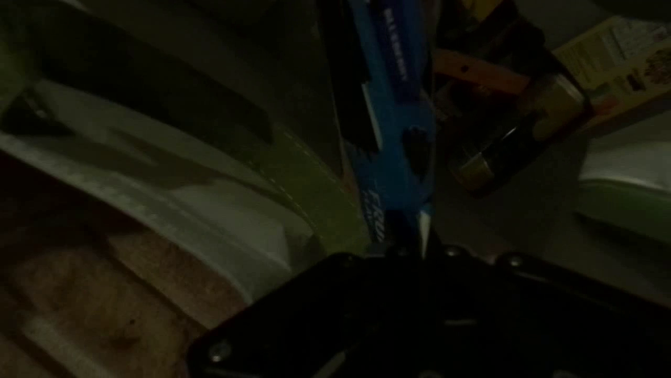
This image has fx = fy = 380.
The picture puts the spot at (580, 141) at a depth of 441 millimeters.
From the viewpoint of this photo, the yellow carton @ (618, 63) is 392 millimeters away.
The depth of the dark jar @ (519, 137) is 394 millimeters.
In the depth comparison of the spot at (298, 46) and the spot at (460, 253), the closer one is the spot at (460, 253).
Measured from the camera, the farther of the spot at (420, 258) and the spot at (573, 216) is the spot at (573, 216).
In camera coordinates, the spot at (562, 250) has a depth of 512 millimeters.
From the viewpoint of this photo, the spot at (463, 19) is 351 millimeters away.
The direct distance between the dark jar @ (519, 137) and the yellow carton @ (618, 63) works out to 124 millimeters.
